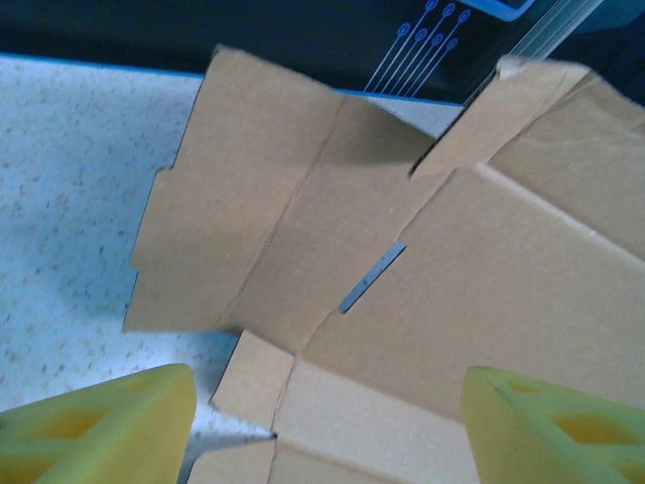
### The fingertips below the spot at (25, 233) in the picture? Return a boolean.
true

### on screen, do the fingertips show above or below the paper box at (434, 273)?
below

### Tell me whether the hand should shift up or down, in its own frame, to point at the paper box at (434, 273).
down

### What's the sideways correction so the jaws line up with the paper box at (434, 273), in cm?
right: 5.3

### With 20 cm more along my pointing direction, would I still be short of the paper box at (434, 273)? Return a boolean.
false

